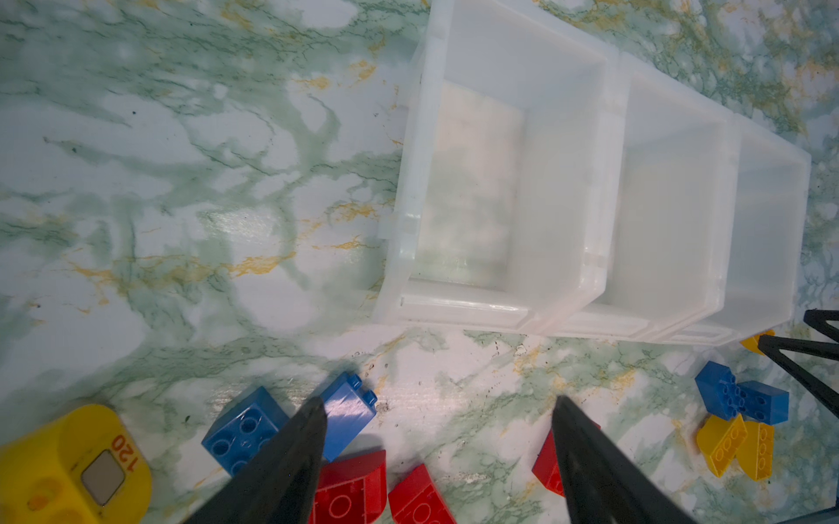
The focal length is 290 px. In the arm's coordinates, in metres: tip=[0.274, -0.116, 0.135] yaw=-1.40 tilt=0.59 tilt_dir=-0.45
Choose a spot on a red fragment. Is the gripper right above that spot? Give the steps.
Red fragment: pixel (417, 506)
Spot straight below the gripper: (370, 320)
Gap right in the picture ≈ 0.028 m
Gap up in the picture ≈ -0.120 m
Picture right, in the arm's axes = (cos(yaw), sin(yaw)) = (cos(-1.40), sin(-1.40)) = (0.170, -0.985)
Picture up, in the arm's axes = (-sin(yaw), cos(yaw)) = (0.985, 0.170)
Move = gap right × picture right + gap up × picture up = 0.028 × (0.170, -0.985) + (-0.120) × (0.985, 0.170) = (-0.113, -0.048) m
New position = tip + move = (0.274, -0.116) + (-0.113, -0.048) = (0.161, -0.164) m
Length of the move = √((-0.113)² + (-0.048)²) = 0.123 m
Lined up (within 0.02 m)? 0.123 ≥ 0.02, so no
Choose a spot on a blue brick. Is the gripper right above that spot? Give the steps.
Blue brick: pixel (251, 422)
Spot straight below the gripper: (370, 320)
Gap right in the picture ≈ -0.071 m
Gap up in the picture ≈ -0.045 m
Picture right, in the arm's axes = (cos(yaw), sin(yaw)) = (cos(-1.40), sin(-1.40)) = (0.170, -0.985)
Picture up, in the arm's axes = (-sin(yaw), cos(yaw)) = (0.985, 0.170)
Move = gap right × picture right + gap up × picture up = -0.071 × (0.170, -0.985) + (-0.045) × (0.985, 0.170) = (-0.056, 0.062) m
New position = tip + move = (0.274, -0.116) + (-0.056, 0.062) = (0.218, -0.054) m
Length of the move = √((-0.056)² + 0.062²) = 0.084 m
Lined up (within 0.02 m)? 0.084 ≥ 0.02, so no
